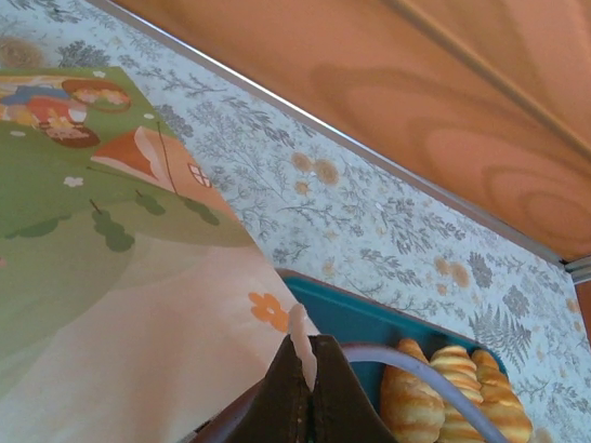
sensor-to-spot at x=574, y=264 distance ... 87.1 cm
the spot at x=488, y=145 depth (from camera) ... 64.1 cm
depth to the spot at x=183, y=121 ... 46.4 cm
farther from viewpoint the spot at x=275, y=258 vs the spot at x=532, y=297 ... the spot at x=532, y=297
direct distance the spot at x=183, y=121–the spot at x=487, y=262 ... 52.2 cm
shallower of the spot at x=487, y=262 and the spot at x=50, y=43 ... the spot at x=50, y=43
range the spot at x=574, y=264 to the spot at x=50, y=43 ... 98.1 cm
